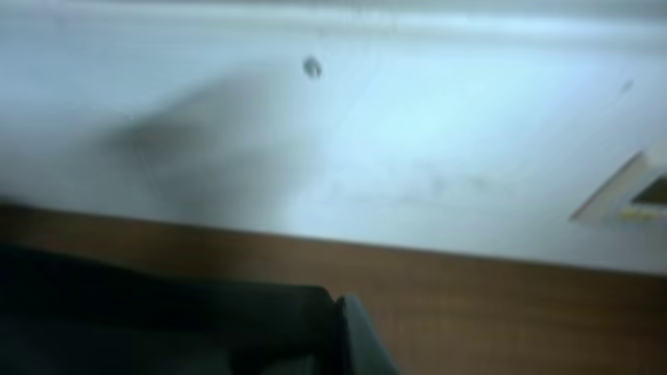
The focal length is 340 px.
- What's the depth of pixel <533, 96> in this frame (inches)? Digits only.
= 12.2
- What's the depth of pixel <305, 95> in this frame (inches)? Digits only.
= 13.4
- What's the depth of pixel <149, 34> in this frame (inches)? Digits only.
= 12.1
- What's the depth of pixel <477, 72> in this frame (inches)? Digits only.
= 11.7
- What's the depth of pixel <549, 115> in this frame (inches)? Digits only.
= 12.7
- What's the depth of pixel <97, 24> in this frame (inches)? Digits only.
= 12.0
